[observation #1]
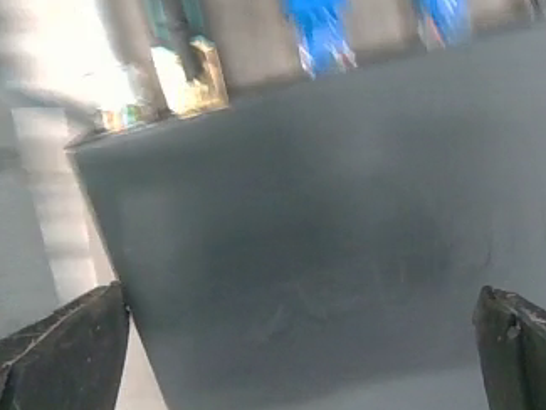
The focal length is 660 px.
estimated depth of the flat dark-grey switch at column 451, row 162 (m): 0.15
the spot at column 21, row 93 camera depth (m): 0.16
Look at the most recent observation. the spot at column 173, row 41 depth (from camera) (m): 0.16
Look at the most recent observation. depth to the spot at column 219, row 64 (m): 0.16
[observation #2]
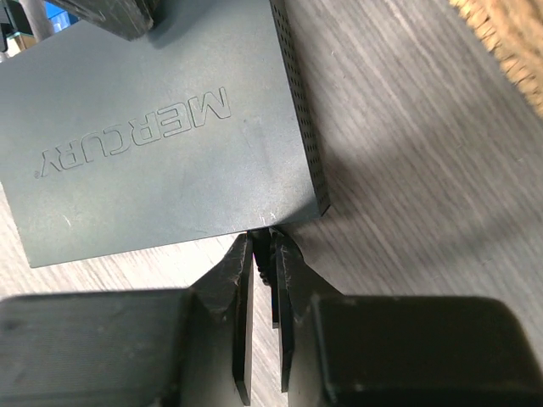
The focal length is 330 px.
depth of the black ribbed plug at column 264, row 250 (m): 0.14
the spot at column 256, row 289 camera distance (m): 0.16
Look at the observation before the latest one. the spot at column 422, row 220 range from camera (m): 0.15
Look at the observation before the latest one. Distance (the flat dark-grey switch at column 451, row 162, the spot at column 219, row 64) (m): 0.06
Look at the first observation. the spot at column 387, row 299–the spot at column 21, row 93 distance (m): 0.10
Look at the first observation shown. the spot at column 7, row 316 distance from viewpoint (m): 0.17
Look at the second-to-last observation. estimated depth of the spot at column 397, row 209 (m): 0.15
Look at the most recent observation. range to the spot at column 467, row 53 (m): 0.12
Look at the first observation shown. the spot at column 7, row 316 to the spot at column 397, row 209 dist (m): 0.10
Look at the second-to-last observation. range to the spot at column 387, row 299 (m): 0.16
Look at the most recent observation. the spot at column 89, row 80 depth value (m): 0.14
